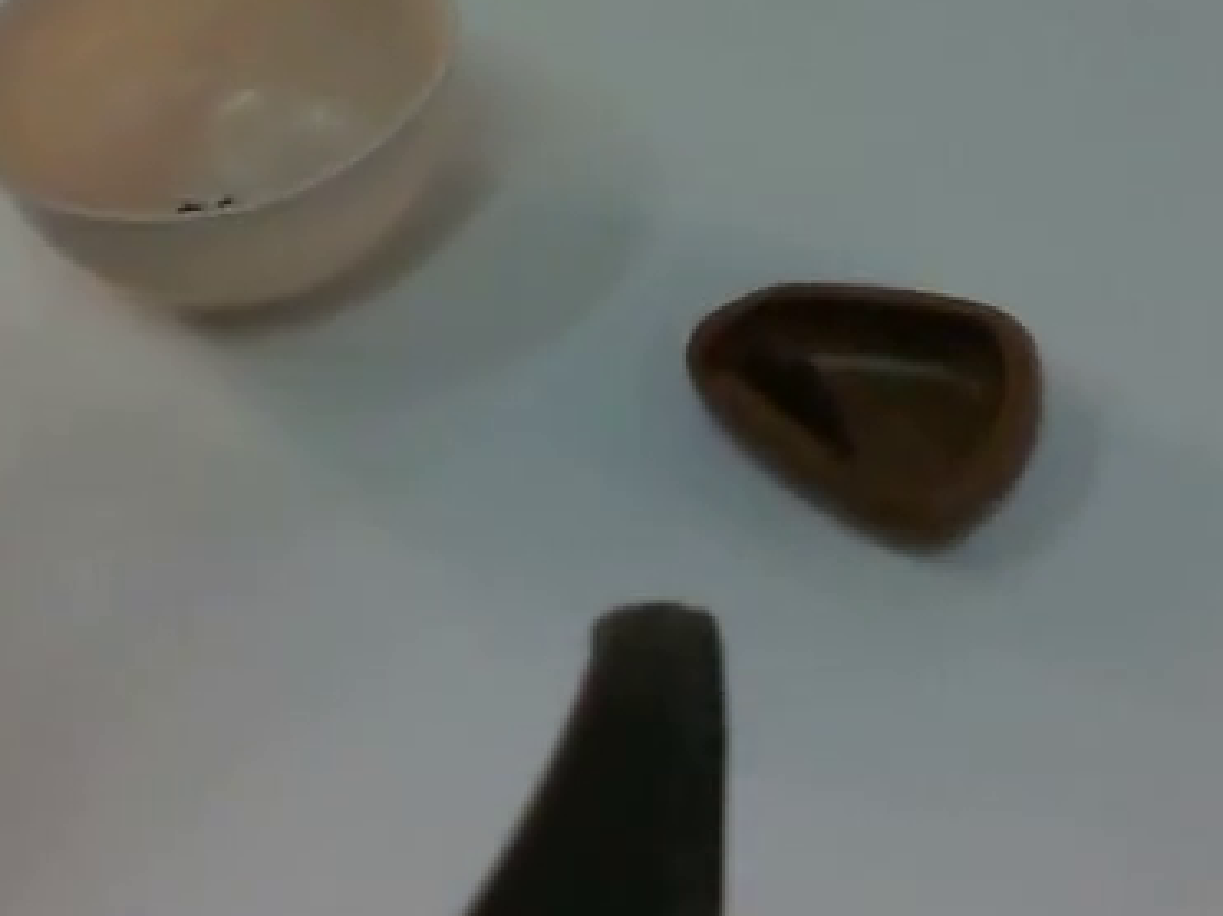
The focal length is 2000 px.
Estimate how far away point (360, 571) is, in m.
0.526
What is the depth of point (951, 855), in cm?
45.5
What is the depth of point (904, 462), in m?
0.520
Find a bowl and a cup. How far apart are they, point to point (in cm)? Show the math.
Bowl: pixel (206, 93), depth ≈ 65.0 cm
Cup: pixel (865, 406), depth ≈ 53.8 cm
Difference in the image plane ≈ 21.8 cm
Depth difference = 65.0 - 53.8 = 11.2 cm
Straight-line distance = √(difference in the image plane² + depth difference²) = √(21.8² + 11.2²) = 24.5 cm
